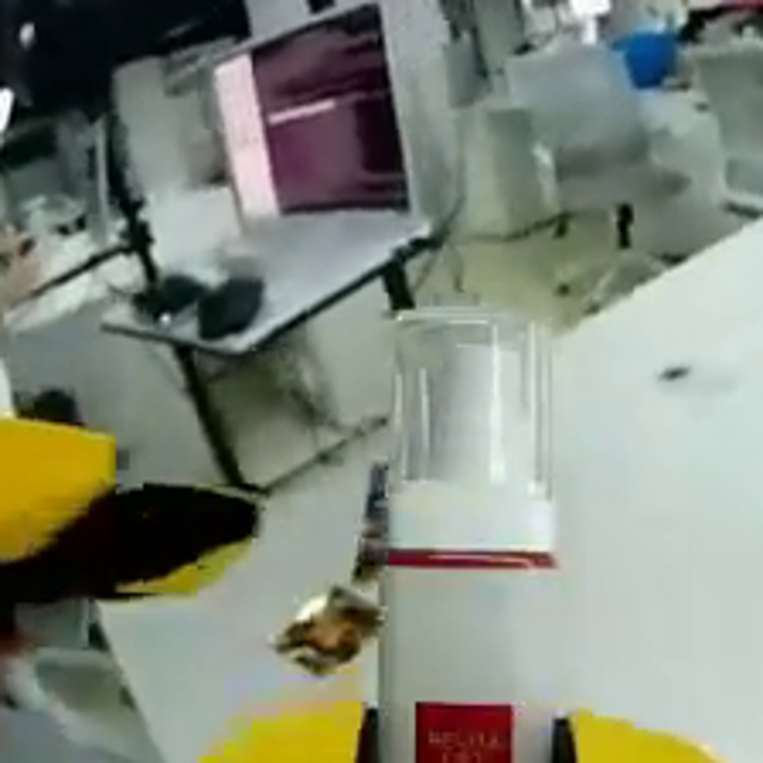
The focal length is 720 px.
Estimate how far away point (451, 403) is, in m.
0.113
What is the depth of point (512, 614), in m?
0.103
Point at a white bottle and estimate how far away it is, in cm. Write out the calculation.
Pixel: (471, 638)
Endpoints: (383, 655), (553, 655)
Size in the image = 553 − 383 = 170 px
Real size ≈ 2.6 cm
Distance from the camera = focal length × real size ÷ size in the image = 720 × 2.6 ÷ 170 = 11.0 cm
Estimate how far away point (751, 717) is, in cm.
29.1
